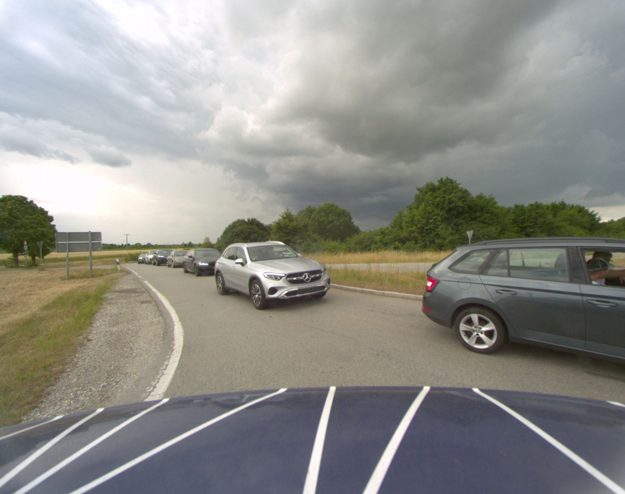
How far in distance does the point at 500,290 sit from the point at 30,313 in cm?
1205

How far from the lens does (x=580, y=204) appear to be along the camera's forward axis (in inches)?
1587

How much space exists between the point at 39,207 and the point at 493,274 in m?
48.6

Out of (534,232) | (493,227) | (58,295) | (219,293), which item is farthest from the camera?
(534,232)

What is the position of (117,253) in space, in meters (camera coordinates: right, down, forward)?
(-47.24, 1.65, 71.86)

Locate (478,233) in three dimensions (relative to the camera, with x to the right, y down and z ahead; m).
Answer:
(19.05, -1.58, 30.28)

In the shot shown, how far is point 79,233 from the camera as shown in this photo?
60.6 ft

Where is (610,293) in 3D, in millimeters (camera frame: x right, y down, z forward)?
(4013, 622, 3419)

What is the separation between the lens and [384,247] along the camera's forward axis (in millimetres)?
32776

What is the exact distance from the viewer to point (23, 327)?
23.0 ft

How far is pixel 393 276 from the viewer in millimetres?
9651

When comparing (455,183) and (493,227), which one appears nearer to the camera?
(493,227)

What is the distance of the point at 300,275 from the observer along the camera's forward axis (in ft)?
21.2

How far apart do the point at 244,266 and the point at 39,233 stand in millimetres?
39972

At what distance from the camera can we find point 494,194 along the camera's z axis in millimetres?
33280

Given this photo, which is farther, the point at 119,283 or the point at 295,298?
the point at 119,283

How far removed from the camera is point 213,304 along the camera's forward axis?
833 centimetres

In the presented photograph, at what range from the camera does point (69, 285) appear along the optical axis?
16.0m

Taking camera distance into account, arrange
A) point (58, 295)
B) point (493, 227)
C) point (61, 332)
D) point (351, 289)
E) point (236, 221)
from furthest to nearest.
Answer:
point (236, 221), point (493, 227), point (58, 295), point (351, 289), point (61, 332)

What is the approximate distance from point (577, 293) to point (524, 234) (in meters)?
39.1

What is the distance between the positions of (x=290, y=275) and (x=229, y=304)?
281 centimetres

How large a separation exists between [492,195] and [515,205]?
6095 mm

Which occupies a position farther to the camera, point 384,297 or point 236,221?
point 236,221
